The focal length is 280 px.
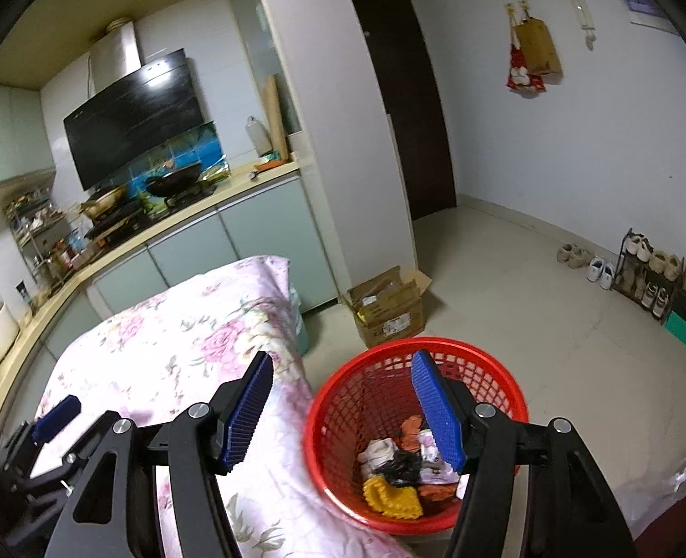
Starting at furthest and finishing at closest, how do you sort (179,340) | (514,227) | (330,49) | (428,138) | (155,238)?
(428,138)
(514,227)
(155,238)
(330,49)
(179,340)

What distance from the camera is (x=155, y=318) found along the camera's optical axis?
46.4 cm

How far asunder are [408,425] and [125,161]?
5.744 ft

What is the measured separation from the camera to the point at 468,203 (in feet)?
7.135

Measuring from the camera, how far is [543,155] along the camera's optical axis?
1285 mm

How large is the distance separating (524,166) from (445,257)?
0.868 metres

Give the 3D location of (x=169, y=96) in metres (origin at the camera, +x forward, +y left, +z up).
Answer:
(1.065, 0.943, 1.003)

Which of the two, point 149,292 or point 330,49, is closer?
point 330,49

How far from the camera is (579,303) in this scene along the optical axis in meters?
0.999

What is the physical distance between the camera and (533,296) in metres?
1.151

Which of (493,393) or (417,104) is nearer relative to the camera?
(493,393)

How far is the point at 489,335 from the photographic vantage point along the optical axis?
1.054 meters

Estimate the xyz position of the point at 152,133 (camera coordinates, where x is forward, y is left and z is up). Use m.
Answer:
(1.123, 1.041, 0.808)

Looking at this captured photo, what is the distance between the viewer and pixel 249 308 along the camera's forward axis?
410mm

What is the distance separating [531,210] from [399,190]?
1.233m

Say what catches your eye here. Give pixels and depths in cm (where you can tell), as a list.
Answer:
- black wad (400, 468): 26.2 cm
- shoe rack (647, 279)
- open cardboard box (388, 307): 106.0 cm
- red mesh basket (417, 438)

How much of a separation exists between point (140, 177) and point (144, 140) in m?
0.249

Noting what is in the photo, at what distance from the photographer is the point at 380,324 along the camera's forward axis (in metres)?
1.075
